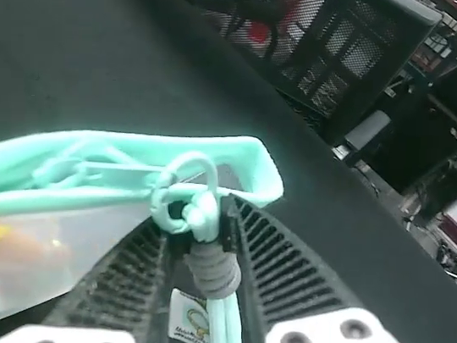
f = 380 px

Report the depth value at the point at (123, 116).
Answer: 14.9 inches
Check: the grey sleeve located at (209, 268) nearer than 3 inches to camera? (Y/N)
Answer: N
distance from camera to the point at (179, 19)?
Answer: 19.8 inches
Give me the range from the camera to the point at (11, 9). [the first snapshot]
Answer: 16.1 inches
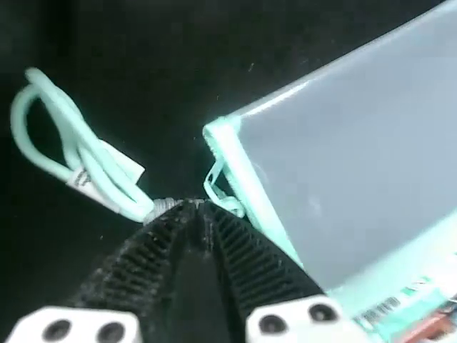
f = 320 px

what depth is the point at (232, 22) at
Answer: 7.0 inches
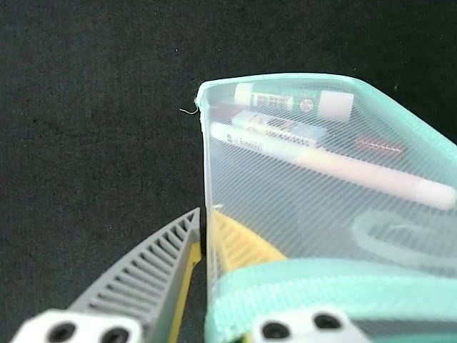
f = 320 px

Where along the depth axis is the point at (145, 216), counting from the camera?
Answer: 10.3 inches
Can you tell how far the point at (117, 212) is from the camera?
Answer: 10.4 inches
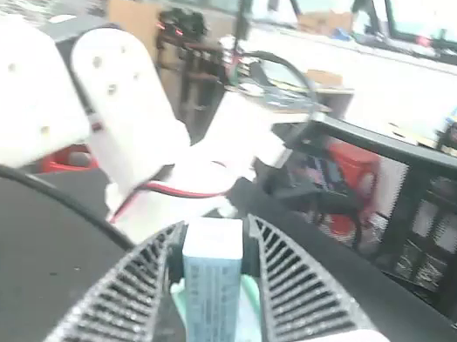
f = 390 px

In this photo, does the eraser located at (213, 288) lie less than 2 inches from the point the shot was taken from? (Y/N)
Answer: N
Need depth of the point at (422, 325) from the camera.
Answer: 17.1 inches
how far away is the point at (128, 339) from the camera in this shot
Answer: 3.3 inches
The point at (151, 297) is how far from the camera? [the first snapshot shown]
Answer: 3.5 inches
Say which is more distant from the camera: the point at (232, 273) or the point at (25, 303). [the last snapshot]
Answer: The point at (25, 303)
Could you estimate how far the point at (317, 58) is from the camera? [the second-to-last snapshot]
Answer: 9.8 inches
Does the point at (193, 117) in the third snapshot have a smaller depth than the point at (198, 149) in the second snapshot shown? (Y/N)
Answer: N
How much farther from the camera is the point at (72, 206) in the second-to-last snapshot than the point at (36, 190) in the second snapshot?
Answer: 3.8 inches
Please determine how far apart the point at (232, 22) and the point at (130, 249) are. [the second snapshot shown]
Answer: 5.5 inches
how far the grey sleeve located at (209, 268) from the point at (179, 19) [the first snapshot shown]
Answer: 17.4 inches
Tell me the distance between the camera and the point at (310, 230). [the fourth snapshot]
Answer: 23.1 inches
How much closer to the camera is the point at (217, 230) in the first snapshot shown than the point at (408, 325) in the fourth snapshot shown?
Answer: 12.0 inches
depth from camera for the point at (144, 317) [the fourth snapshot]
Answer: 3.5 inches
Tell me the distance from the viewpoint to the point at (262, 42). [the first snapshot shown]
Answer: 24.2 inches
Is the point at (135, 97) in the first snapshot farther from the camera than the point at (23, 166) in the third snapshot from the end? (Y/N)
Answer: Y
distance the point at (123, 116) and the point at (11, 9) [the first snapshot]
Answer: 6.9 inches
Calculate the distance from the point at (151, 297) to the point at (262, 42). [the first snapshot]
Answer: 22.9 inches
